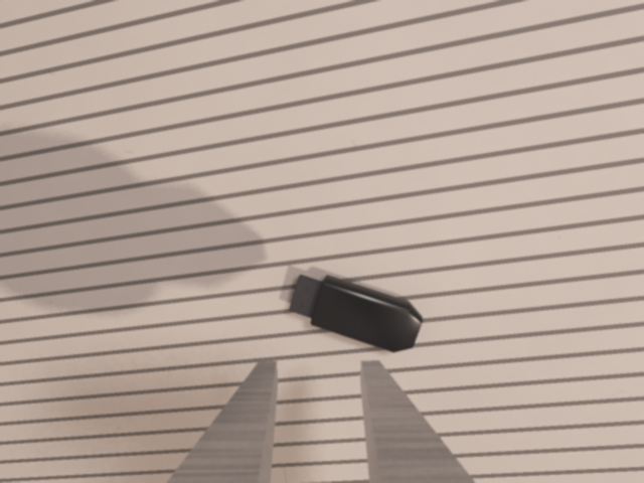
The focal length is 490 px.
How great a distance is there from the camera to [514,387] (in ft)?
0.585

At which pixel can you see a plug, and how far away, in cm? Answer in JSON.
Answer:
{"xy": [357, 312], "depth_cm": 17.1}

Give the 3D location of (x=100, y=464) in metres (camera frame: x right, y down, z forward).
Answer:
(-0.097, 0.098, 0.213)

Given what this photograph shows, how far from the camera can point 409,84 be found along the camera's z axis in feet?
0.533

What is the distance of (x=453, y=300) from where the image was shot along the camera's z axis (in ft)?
0.574

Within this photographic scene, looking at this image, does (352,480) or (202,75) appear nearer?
(202,75)

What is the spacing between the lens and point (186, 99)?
0.174 metres

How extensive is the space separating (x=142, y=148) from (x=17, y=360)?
0.110 m

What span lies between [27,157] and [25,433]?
0.399 feet

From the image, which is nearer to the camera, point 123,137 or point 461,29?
point 461,29

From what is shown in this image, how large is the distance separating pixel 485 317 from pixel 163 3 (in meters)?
0.158

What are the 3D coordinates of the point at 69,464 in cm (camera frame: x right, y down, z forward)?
(-11.2, 9.9, 21.5)

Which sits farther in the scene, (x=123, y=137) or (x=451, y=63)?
(x=123, y=137)

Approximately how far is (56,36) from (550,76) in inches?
6.79

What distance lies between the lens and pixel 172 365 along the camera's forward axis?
7.77 inches

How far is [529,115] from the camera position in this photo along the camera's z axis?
0.522 ft

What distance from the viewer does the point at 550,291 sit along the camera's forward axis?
0.556 feet

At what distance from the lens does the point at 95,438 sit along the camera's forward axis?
0.690ft
